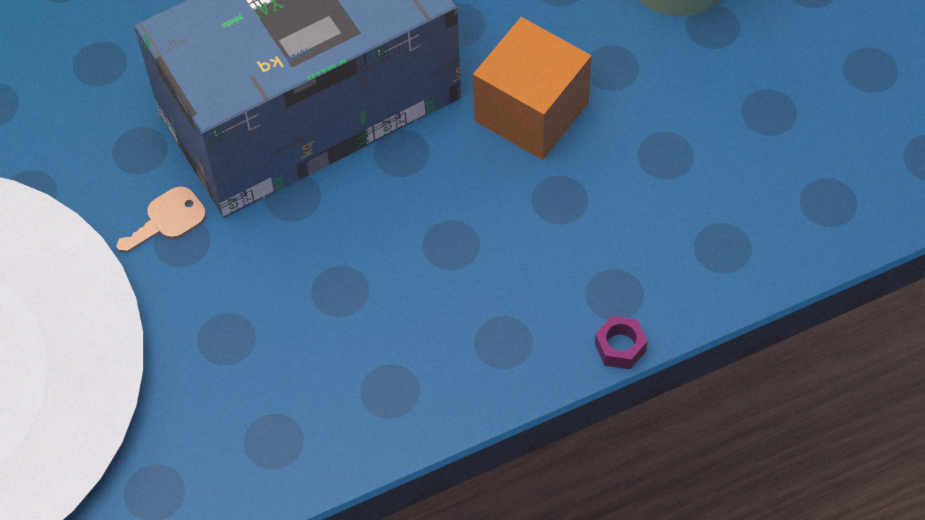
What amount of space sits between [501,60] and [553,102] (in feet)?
0.10

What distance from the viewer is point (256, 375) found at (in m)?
0.84

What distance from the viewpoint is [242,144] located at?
83.9cm

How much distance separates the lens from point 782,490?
1.47 metres

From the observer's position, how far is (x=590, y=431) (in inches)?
58.93

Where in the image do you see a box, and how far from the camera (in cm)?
(293, 83), 82.7 cm

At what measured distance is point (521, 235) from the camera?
87.1 centimetres

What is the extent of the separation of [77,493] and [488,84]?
25.0cm

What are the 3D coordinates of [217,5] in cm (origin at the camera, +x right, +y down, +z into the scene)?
(-10.6, -11.0, 84.8)

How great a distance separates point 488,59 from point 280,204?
0.373 ft

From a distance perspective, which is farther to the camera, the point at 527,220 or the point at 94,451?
the point at 527,220

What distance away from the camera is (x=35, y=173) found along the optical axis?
0.89 metres

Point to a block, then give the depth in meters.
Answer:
(532, 88), 0.864 meters

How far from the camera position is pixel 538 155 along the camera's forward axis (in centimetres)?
88.9

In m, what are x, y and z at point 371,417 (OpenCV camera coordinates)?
(-0.039, 0.067, 0.830)

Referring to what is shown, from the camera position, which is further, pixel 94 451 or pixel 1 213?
pixel 1 213

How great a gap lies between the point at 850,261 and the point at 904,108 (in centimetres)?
8.6

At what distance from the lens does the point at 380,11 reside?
0.84 metres

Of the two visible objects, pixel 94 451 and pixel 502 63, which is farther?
pixel 502 63
